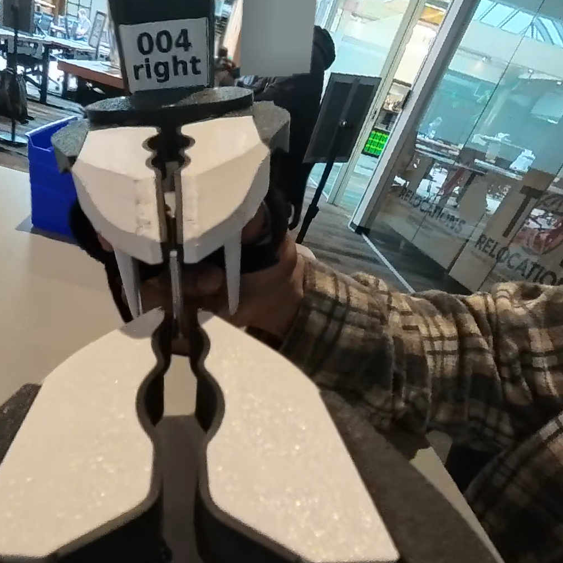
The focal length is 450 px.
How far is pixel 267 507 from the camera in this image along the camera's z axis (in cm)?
6.7

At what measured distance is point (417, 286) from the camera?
3.544 m

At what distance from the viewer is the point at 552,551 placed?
34.5 cm

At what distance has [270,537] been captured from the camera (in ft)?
0.205

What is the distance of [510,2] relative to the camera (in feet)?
11.840

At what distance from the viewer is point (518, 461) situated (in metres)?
0.384

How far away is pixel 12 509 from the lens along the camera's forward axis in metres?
0.057

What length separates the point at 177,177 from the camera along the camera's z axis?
4.65 inches

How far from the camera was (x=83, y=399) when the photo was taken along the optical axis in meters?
0.082
